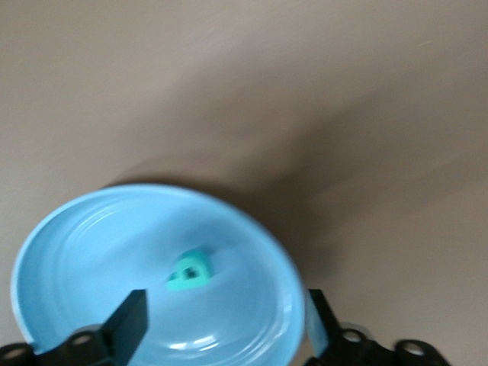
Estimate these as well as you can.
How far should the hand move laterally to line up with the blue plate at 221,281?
left: 0.3 inches
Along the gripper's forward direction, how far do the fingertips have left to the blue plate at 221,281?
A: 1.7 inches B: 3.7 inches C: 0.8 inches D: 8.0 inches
A
